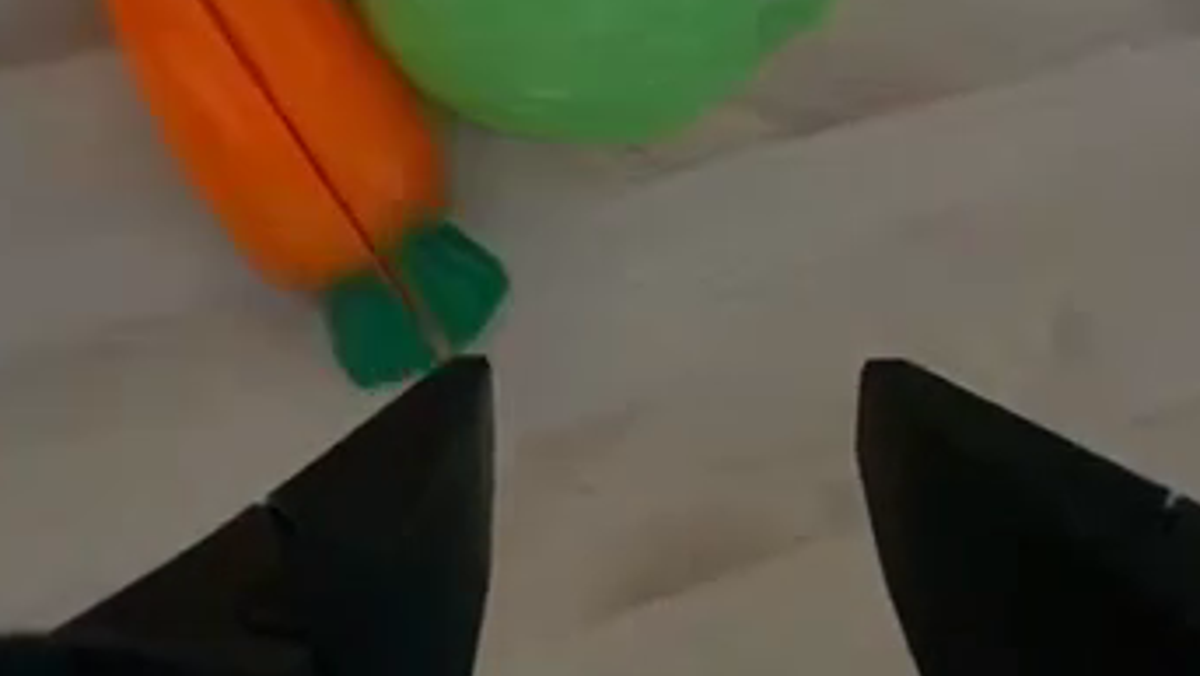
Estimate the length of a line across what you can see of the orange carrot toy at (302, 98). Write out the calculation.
Real size ≈ 3.4 cm
Edge pixels: (192, 173), (375, 49)
Size in the image = √((375 - 192)² + (173 - 49)²) = 221 px
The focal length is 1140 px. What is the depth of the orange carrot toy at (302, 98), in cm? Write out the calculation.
Distance from the camera = focal length × real size / size in the image = 1140 × 3.4 / 221 = 17.5 cm
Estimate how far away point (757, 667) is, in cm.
27.0
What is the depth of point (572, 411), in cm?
23.9
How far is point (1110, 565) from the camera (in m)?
0.066
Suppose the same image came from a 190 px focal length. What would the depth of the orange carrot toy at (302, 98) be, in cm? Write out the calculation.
Distance from the camera = focal length × real size / size in the image = 190 × 3.4 / 221 = 2.9 cm
